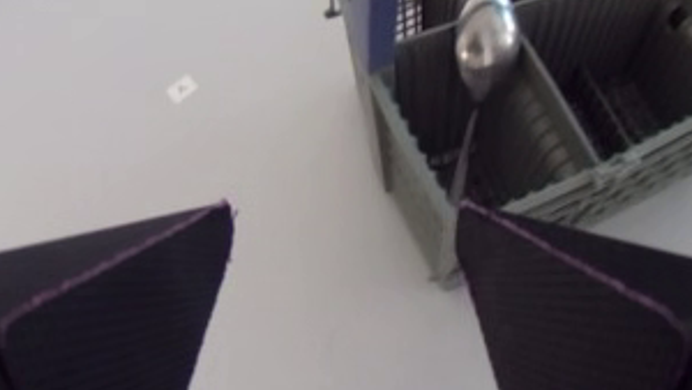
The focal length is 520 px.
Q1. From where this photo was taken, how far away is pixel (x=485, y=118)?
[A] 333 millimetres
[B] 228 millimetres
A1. B

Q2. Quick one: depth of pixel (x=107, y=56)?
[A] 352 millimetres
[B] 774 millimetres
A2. A

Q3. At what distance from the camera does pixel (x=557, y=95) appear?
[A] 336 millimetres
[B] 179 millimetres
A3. B

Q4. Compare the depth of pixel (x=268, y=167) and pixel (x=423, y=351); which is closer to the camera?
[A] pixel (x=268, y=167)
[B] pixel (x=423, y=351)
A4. B

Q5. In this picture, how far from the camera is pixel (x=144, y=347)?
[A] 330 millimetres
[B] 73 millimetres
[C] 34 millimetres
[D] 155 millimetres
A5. B

